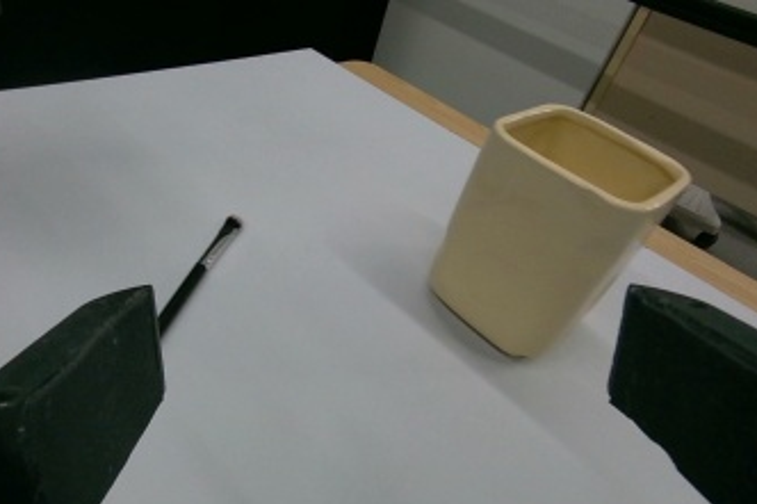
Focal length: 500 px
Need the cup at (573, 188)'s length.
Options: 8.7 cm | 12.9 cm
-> 12.9 cm
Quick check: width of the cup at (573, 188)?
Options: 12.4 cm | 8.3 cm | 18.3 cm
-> 8.3 cm
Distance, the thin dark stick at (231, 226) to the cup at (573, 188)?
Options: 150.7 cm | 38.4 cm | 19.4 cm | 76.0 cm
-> 19.4 cm
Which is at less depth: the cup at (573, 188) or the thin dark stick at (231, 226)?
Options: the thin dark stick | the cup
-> the cup
